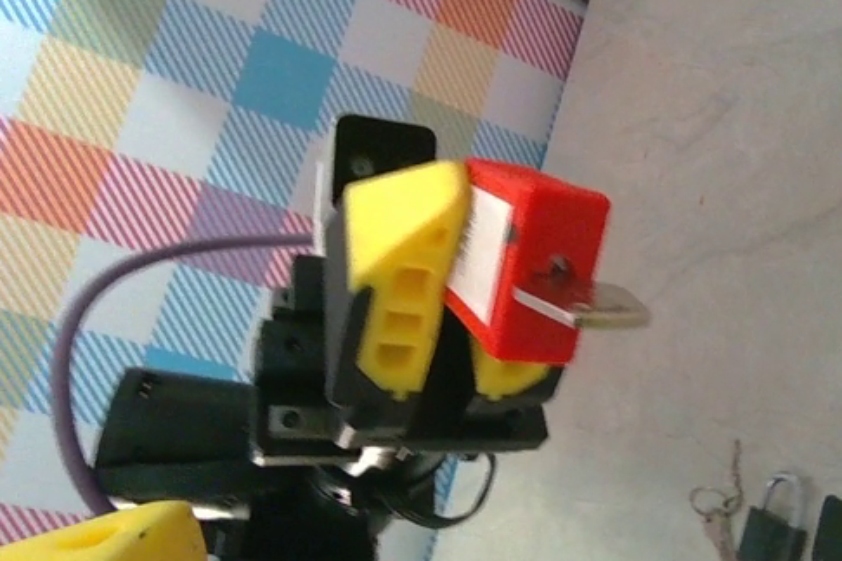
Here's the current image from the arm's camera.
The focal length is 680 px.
Q1. What's the horizontal offset of the small dark padlock at (x=773, y=542) from the tool tip in this view (millimeters)? Format: JSON Count right as positive.
A1. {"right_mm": 129}

Q2. Left or right: where is the silver key at (x=716, y=522) relative to the jaws? Format: JSON
A2. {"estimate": "right"}

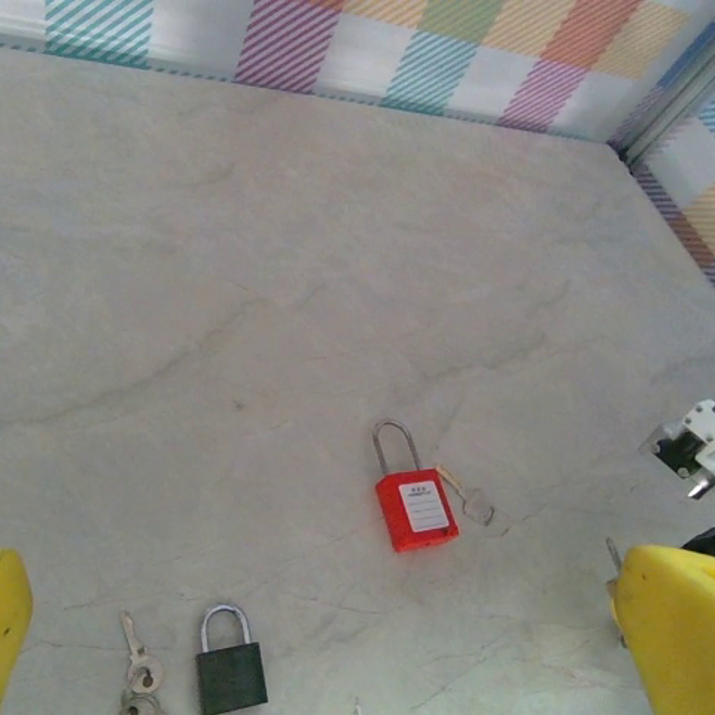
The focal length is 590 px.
Q3. What's the horizontal offset of the red padlock at (x=413, y=502) from the tool tip in this view (millimeters)? Format: JSON Positive means right.
A3. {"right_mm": 59}

Q4. Left or right: where is the small key at (x=145, y=671) relative to the jaws? Format: JSON
A4. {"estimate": "left"}

